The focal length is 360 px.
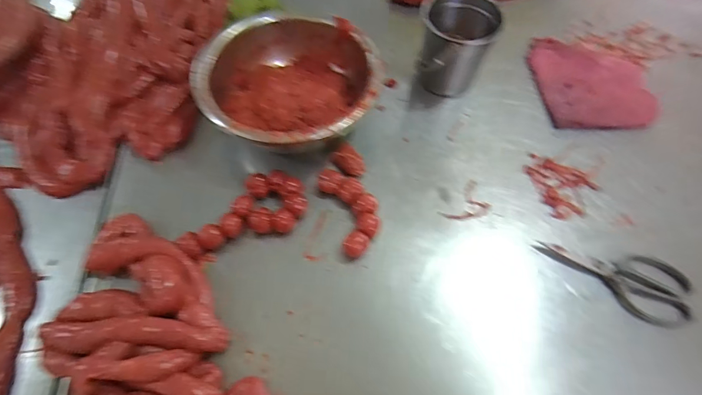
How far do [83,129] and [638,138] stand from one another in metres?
0.939

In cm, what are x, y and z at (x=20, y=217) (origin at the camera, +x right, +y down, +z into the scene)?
(-50.9, 3.1, 55.1)

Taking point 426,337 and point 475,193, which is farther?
point 475,193

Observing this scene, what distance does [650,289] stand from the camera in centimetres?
47.7

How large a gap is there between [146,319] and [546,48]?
0.807m

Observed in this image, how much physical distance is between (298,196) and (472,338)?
1.056 ft

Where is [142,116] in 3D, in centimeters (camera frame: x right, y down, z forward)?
(-35.5, -13.8, 60.9)

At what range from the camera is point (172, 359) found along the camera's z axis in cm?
42.0

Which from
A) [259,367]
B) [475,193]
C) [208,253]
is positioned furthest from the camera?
[475,193]

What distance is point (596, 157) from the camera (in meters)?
0.607

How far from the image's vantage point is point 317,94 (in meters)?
0.610

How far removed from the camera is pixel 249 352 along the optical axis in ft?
1.505

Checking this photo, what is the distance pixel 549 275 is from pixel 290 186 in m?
0.396

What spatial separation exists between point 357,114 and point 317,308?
0.928 feet

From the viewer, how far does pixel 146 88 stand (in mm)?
624

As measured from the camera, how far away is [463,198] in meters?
0.566

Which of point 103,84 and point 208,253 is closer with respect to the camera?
point 208,253

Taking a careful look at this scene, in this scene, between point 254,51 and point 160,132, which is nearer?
point 160,132

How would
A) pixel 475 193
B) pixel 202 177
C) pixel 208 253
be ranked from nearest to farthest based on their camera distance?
1. pixel 208 253
2. pixel 475 193
3. pixel 202 177

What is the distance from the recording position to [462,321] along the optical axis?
1.646ft

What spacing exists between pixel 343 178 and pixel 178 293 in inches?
10.86

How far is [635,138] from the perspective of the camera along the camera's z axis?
0.626 meters

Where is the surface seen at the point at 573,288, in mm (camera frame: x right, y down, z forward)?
(306, 125, 492)
